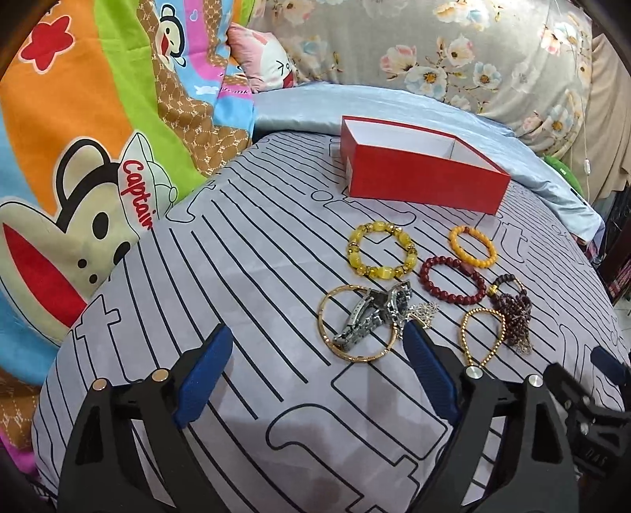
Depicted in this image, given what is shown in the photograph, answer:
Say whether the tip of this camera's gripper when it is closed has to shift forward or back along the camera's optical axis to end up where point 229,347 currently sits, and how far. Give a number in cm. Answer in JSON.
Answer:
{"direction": "back", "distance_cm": 1.8}

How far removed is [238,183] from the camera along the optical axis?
0.284m

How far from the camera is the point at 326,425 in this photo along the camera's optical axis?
0.357ft

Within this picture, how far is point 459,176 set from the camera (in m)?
0.242

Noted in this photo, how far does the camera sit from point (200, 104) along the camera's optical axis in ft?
1.198

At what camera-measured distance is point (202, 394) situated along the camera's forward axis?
76mm

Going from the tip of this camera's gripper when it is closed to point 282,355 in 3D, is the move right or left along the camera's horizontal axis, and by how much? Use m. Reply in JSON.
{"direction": "left", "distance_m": 0.020}

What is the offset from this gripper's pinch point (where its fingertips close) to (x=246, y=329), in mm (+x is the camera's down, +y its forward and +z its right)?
(14, 20, -45)

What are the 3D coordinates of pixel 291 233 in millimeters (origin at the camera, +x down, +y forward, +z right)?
(-21, 221, -22)

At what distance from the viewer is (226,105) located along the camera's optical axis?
0.440 metres

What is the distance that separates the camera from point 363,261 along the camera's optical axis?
7.97 inches

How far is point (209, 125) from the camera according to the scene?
15.42 inches

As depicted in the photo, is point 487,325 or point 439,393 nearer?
point 439,393

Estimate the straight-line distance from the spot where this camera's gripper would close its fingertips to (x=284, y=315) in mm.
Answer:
36

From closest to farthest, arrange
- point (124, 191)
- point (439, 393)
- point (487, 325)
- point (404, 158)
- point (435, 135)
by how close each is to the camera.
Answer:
point (439, 393) < point (487, 325) < point (124, 191) < point (404, 158) < point (435, 135)

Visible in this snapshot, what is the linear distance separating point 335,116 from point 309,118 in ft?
0.214

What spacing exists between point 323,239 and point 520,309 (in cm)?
19.1

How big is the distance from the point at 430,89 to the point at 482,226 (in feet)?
3.649

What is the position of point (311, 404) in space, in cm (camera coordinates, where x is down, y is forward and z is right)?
(8.3, 11.8, -0.2)

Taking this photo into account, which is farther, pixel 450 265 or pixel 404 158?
pixel 404 158

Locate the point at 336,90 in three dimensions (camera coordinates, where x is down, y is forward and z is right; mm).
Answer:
(-725, 878, 93)

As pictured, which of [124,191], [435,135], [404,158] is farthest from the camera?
[435,135]

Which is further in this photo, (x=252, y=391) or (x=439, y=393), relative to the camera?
(x=252, y=391)

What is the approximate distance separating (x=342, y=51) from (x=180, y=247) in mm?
1198

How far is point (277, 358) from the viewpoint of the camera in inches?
5.43

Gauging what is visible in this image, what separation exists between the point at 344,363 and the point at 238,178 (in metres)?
0.257

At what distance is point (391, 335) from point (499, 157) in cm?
58.7
